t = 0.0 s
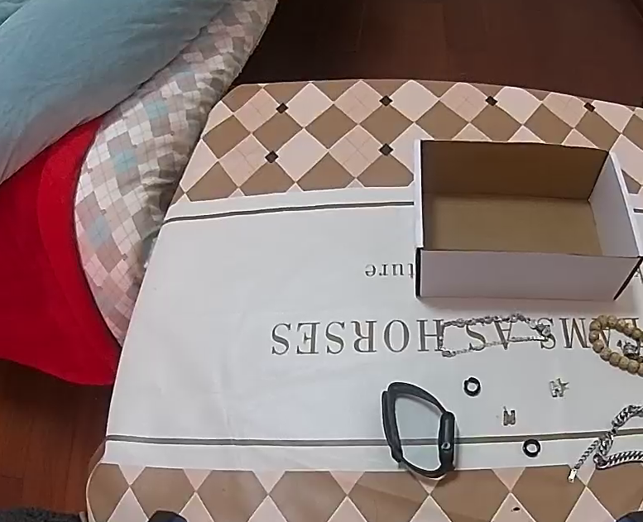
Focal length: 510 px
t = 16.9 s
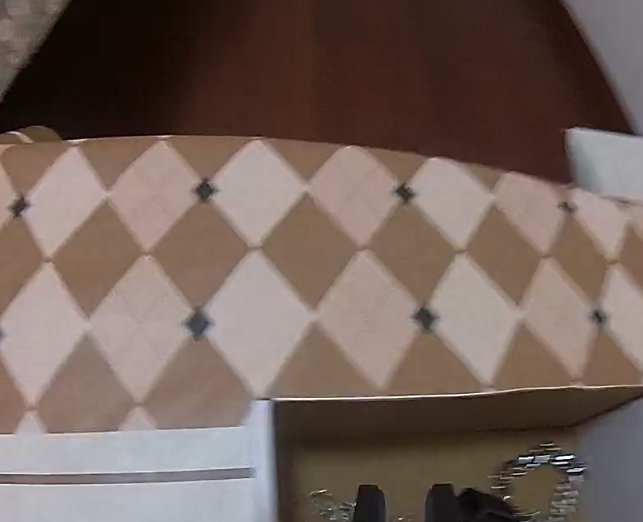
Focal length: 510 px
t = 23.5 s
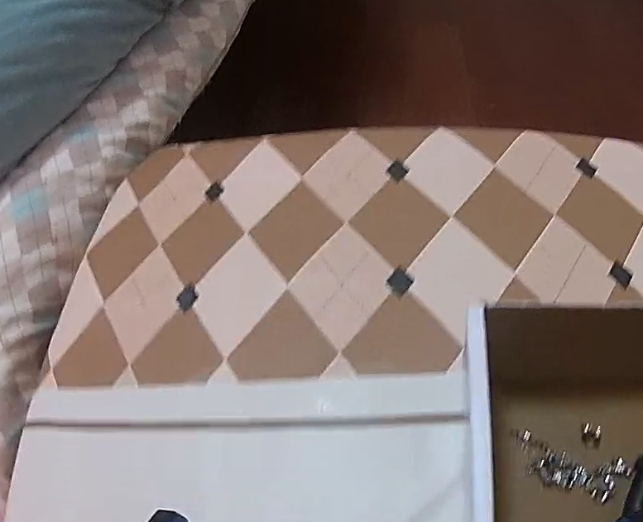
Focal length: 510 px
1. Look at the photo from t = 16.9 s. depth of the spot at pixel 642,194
72 cm.
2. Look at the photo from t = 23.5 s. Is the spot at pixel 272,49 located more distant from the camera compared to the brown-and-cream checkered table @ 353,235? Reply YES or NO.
YES.
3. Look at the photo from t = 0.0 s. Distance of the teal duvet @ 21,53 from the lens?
49 cm.
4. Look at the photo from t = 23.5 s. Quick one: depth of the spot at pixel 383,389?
23 cm.
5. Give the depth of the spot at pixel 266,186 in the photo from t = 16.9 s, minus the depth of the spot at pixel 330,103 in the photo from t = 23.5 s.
-84 cm.
